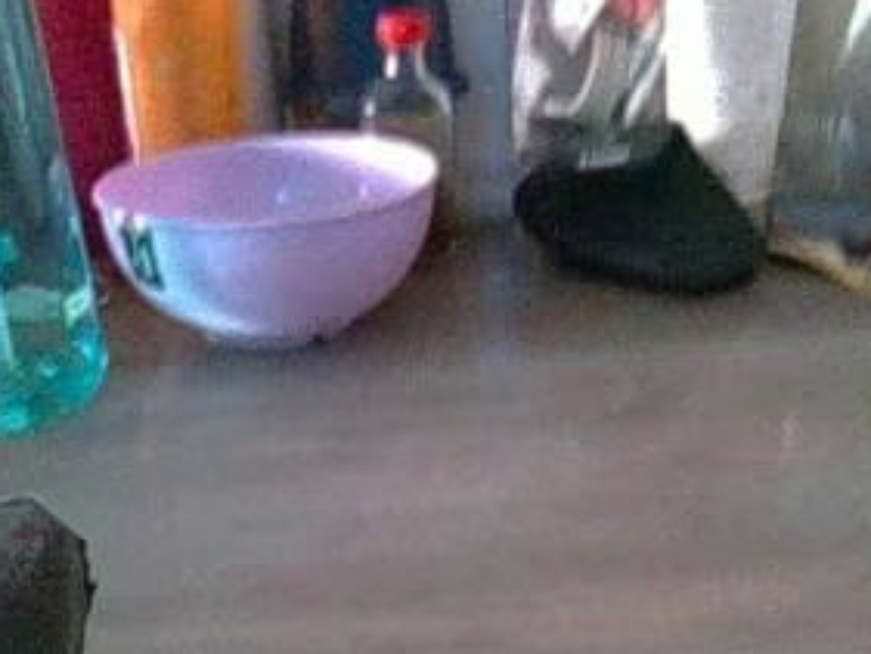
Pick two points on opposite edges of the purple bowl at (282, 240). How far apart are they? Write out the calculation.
Real size ~ 12.1 cm
Endpoints: (110, 240), (423, 240)
Size in pixels = 423 - 110 = 313 px
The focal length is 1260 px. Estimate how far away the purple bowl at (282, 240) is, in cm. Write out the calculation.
Depth = focal length * real size / size in pixels = 1260 * 12.1 / 313 = 48.7 cm
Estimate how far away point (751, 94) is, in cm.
55.0
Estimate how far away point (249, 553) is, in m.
0.363
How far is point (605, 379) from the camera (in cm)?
46.0
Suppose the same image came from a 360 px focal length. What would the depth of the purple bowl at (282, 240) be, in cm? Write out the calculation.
Depth = focal length * real size / size in pixels = 360 * 12.1 / 313 = 13.9 cm
